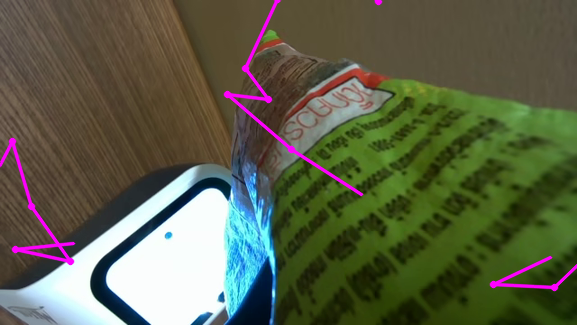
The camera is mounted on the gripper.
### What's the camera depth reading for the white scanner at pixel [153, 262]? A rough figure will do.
Along the camera's viewing axis, the white scanner at pixel [153, 262] is 15 cm out.

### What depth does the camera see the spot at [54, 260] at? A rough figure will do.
The spot at [54, 260] is at a depth of 15 cm.

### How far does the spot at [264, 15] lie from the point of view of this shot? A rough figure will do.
From where the picture was taken, the spot at [264, 15] is about 22 cm away.

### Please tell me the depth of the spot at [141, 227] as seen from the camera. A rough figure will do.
From where the picture was taken, the spot at [141, 227] is about 15 cm away.

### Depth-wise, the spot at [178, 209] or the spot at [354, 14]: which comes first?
Depth-wise, of the spot at [178, 209] and the spot at [354, 14], the nearer is the spot at [178, 209].

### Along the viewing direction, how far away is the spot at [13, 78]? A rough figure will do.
From the viewpoint of this photo, the spot at [13, 78] is 17 cm away.

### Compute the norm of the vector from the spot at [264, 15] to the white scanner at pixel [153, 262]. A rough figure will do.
The real-world distance between the spot at [264, 15] and the white scanner at pixel [153, 262] is approximately 19 cm.

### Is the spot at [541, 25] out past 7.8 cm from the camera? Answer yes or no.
yes

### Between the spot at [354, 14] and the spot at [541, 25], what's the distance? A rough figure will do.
A string stretched from the spot at [354, 14] to the spot at [541, 25] would measure 10 cm.

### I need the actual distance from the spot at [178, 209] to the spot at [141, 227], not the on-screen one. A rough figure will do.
Between the spot at [178, 209] and the spot at [141, 227], the distance is 2 cm.

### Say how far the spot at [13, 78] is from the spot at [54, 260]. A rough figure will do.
The actual distance between the spot at [13, 78] and the spot at [54, 260] is close to 11 cm.

